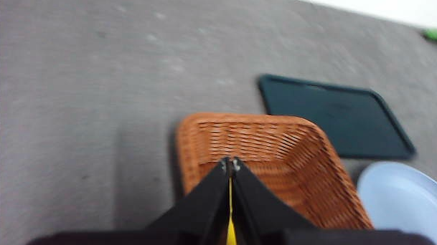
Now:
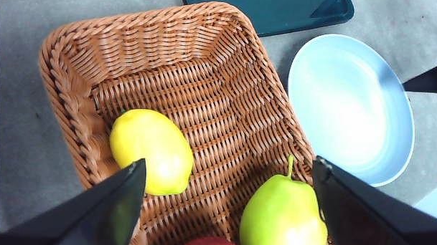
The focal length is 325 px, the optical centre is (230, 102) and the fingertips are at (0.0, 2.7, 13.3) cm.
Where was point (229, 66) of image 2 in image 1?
[305, 169]
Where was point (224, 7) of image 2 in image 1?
[303, 121]
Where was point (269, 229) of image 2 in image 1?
out of view
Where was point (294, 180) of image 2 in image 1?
out of view
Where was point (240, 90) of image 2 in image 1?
[315, 190]
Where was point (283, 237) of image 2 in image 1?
out of view
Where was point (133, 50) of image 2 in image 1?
[233, 141]
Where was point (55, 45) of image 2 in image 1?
[188, 123]
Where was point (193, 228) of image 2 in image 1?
out of view
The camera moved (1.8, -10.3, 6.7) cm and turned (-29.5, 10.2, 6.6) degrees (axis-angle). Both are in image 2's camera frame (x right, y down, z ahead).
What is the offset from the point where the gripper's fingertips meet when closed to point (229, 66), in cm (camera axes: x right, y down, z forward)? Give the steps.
Same point in image 1: (305, 169)
Lens distortion: small
With the camera's turn undone = (305, 169) rotated by (29.5, -10.2, -6.6) degrees = (244, -8)
Disparity in y = -8 - 66 = -74 px
Pixels from centre = -8 - 102 = -110 px
Depth = (focal length * move down - pixels from centre * move ahead) / disparity = (325 * (-10.3) - (-110) * 6.7) / (-74) = (-3347.5 - (-737)) / (-74) = -2610.5 / (-74) = 35.3 cm
Right of the camera = (x - centre x) * depth / focal length = (229 - 230) * 35.3 / 325 = -0.1 cm
Down from the camera = (y - centre y) * depth / focal length = (66 - 102) * 35.3 / 325 = -3.9 cm
From the fingertips = (right, down, depth) - fingertips = (-0.1, -3.9, 35.3) - (0.0, 2.7, 13.3) = (-0.1, -6.6, 22.0) cm
Is that point where the fingertips would close? no
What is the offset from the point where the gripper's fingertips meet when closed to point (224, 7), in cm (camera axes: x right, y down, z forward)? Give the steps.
Same point in image 1: (303, 121)
Lens distortion: small
With the camera's turn undone = (303, 121) rotated by (29.5, -10.2, -6.6) degrees = (239, -62)
Disparity in y = -62 - 7 = -69 px
Pixels from centre = -62 - 102 = -164 px
Depth = (focal length * move down - pixels from centre * move ahead) / disparity = (325 * (-10.3) - (-164) * 6.7) / (-69) = (-3347.5 - (-1098.8)) / (-69) = -2248.7 / (-69) = 32.6 cm
Right of the camera = (x - centre x) * depth / focal length = (224 - 230) * 32.6 / 325 = -0.6 cm
Down from the camera = (y - centre y) * depth / focal length = (7 - 102) * 32.6 / 325 = -9.5 cm
From the fingertips = (right, down, depth) - fingertips = (-0.6, -9.5, 32.6) - (0.0, 2.7, 13.3) = (-0.6, -12.2, 19.3) cm
Is that point where the fingertips would close? no
